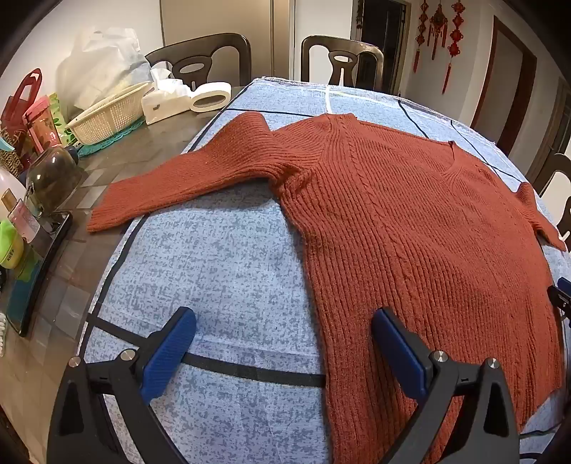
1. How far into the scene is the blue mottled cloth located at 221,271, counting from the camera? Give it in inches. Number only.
5.0
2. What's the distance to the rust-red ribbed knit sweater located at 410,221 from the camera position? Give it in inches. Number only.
5.8
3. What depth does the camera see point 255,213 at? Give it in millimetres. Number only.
155
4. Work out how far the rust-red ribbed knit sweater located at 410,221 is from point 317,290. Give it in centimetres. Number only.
9.7
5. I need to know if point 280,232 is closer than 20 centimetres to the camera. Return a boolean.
True
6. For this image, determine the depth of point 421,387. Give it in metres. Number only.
0.054
